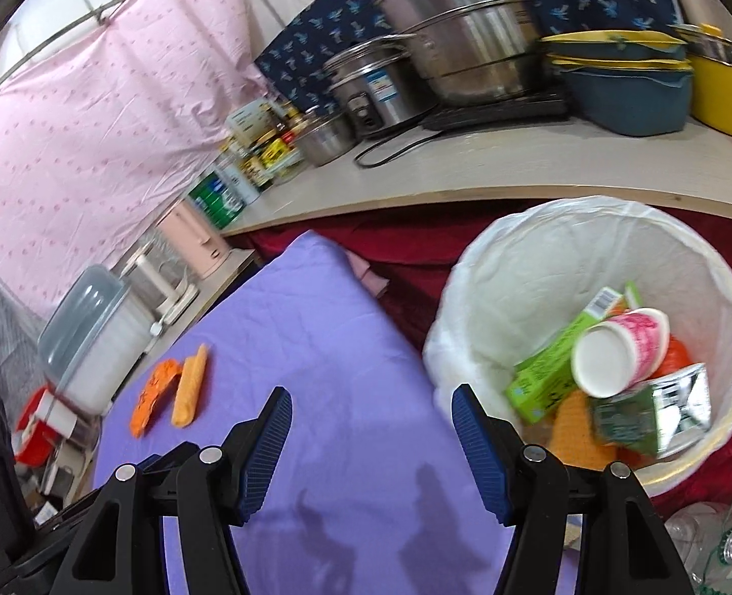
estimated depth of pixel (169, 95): 0.814 metres
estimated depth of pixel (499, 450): 0.073 metres
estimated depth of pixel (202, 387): 0.392 metres
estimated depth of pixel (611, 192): 0.223 metres
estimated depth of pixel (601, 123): 0.297 metres
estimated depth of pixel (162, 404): 0.421 metres
